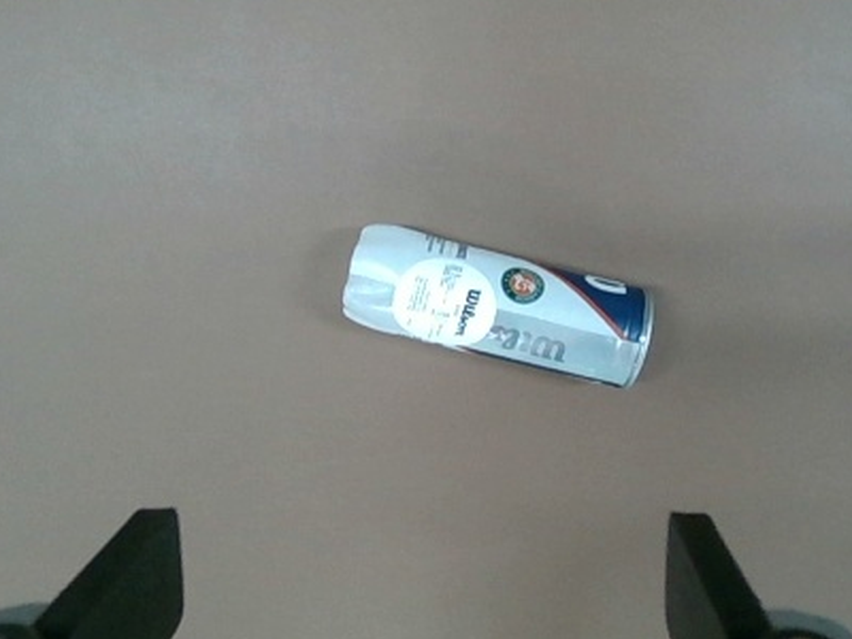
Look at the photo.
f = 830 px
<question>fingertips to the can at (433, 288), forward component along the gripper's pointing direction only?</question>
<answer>15.8 in more.</answer>
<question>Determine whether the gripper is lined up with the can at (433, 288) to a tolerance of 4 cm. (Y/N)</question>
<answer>Y</answer>
